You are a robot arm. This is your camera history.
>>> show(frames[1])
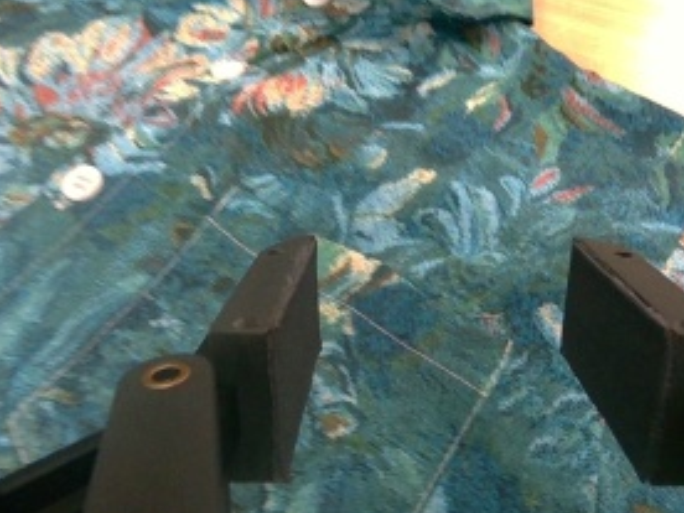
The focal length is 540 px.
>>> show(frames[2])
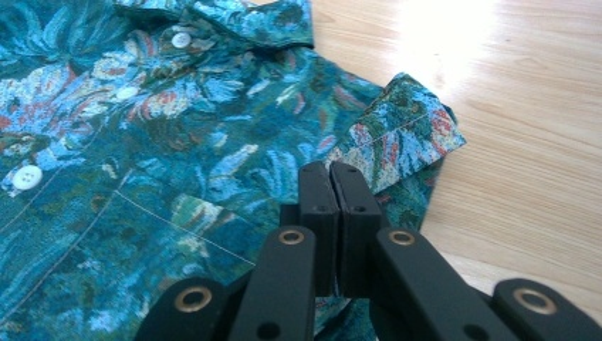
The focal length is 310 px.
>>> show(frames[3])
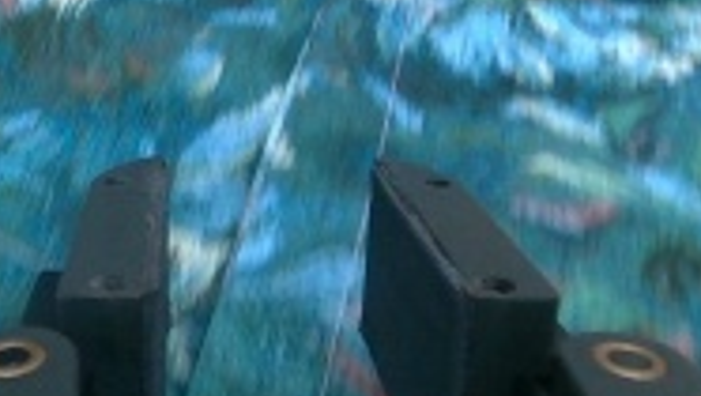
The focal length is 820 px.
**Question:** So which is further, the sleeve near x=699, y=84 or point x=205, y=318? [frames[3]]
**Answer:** I think the sleeve near x=699, y=84.

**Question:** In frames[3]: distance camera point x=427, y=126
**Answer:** 0.158 m.

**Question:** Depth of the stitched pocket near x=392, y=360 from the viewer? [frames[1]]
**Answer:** The stitched pocket near x=392, y=360 sits about 0.144 m away.

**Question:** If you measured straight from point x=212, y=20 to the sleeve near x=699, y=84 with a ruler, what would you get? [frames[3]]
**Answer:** ~0.095 m

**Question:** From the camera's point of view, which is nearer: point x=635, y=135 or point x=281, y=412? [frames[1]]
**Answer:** Point x=281, y=412, it seems.

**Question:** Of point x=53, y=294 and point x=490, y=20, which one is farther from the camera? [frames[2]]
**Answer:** I'd go with point x=490, y=20.

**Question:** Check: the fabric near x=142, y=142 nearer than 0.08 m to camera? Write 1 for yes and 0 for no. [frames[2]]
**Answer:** 0

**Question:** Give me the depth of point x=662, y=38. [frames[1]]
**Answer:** I'd say 0.214 m.

